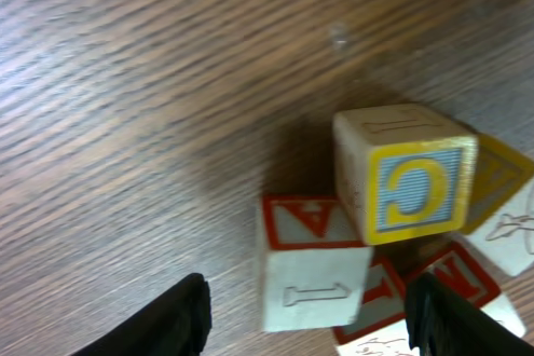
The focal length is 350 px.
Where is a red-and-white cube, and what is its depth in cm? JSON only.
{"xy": [314, 254], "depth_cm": 9.2}
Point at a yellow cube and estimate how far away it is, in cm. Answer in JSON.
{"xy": [405, 156], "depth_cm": 8.4}
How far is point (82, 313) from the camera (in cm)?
12.1
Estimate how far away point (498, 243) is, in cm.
10.5
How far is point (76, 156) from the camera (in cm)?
9.8
